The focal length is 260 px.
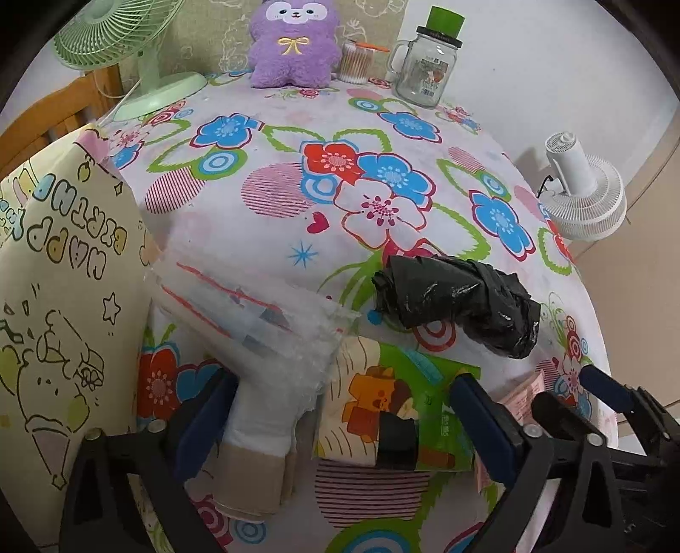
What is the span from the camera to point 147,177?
17.4 cm

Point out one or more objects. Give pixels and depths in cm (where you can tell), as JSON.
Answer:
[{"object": "green fan", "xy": [127, 51]}, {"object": "clear plastic bag", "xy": [263, 336]}, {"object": "crumpled black plastic bag", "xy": [459, 302], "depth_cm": 11.6}, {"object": "glass jar", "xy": [425, 68]}, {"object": "purple plush toy", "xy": [293, 42]}, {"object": "cotton-swab tub", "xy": [354, 61]}]

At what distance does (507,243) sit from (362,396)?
0.19m

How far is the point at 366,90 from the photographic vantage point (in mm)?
345

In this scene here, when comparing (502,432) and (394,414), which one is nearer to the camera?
(502,432)

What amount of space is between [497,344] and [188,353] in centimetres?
16.8

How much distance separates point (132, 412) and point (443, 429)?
143mm

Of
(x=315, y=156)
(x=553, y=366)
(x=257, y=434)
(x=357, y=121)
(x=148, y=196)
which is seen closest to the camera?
(x=257, y=434)

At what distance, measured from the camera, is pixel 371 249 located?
0.16 m

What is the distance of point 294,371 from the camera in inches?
3.69

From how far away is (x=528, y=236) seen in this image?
21.6 centimetres

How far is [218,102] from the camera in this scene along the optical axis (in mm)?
264

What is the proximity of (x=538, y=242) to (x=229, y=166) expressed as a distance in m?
0.30

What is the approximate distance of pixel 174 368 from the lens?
0.349ft

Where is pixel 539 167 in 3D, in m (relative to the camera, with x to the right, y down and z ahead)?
(0.616, -0.357, 0.589)

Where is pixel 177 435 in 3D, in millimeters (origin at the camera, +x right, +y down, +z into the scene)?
(-50, 47, 57)

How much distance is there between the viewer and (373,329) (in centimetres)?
13.5

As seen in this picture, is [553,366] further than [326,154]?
No
